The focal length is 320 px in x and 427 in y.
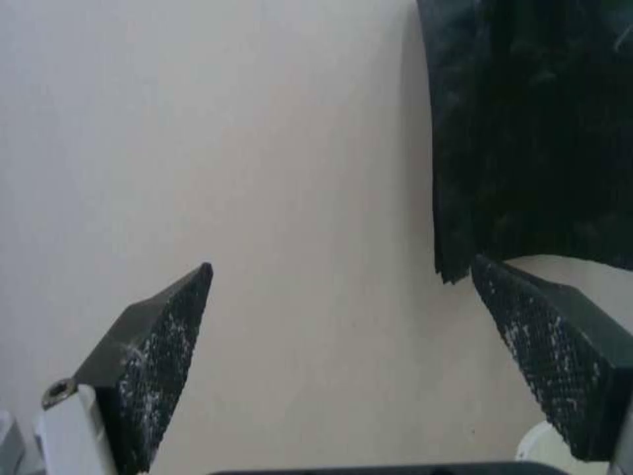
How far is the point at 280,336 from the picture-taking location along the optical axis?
489 mm

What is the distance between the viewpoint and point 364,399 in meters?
0.532

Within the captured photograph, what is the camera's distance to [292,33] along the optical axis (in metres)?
0.398

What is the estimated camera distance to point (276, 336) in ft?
1.602

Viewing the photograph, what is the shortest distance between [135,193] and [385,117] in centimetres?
35.2

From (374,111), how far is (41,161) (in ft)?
1.500

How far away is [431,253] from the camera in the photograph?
494 millimetres

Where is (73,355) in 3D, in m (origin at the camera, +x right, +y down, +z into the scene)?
(-0.369, 0.131, 0.484)

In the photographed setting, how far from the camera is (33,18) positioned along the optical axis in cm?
40.1

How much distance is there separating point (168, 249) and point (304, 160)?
21.4cm

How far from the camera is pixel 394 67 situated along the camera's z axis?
42.6 cm

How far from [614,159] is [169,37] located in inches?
22.31

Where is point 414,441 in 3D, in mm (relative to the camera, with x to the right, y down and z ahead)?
(170, 258, 548)

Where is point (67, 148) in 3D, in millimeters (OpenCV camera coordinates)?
(-336, -94, 431)

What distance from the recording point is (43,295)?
470 mm

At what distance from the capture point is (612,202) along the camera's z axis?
0.408 meters

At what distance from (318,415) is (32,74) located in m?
0.547

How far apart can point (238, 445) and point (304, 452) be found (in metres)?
0.112
